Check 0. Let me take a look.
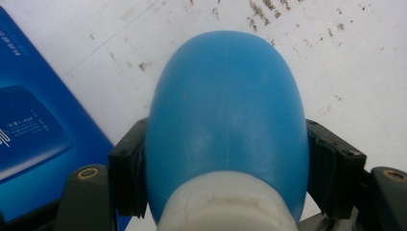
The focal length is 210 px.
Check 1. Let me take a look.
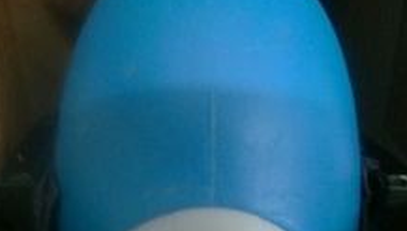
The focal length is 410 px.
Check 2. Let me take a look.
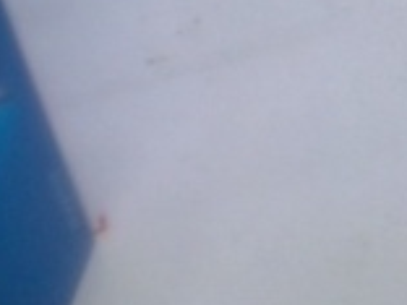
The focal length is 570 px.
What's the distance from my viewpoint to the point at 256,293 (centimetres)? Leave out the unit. 32.4
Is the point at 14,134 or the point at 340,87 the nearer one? point at 14,134
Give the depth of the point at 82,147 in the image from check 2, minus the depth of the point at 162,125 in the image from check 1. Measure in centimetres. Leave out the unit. 22.7
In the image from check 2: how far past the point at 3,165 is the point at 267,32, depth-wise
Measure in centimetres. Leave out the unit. 8.1
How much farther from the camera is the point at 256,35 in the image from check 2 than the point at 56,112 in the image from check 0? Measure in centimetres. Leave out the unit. 9.5
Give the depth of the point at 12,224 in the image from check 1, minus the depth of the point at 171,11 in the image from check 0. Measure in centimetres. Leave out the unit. -13.0
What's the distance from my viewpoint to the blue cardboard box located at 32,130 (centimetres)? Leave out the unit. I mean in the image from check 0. 16.6
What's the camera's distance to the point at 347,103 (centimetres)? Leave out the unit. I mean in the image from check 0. 21.2
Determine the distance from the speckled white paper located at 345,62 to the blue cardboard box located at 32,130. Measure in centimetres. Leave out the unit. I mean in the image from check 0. 28.6
